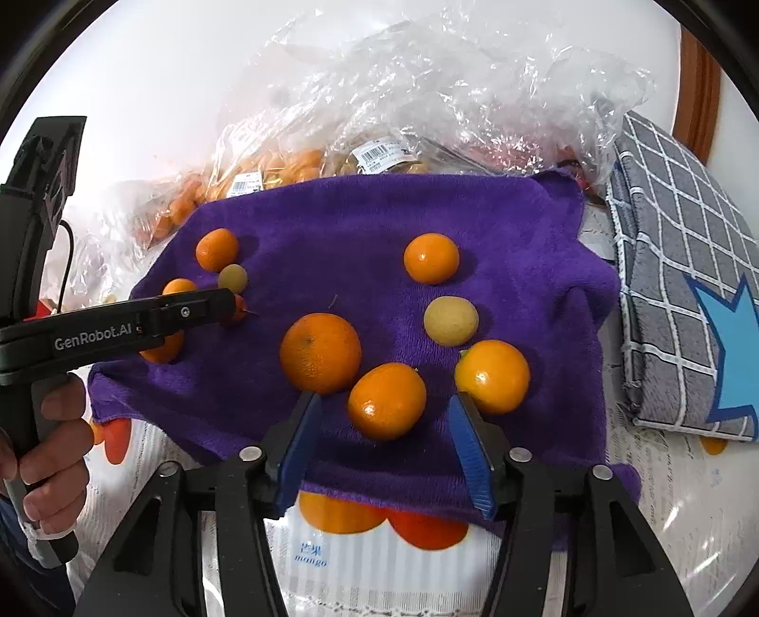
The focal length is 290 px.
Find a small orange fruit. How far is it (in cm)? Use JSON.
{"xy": [387, 401], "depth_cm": 11.7}
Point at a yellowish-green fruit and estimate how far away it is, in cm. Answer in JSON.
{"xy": [451, 321], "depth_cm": 14.0}
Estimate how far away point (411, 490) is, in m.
0.091
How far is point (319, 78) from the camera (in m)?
0.236
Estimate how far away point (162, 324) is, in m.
0.101
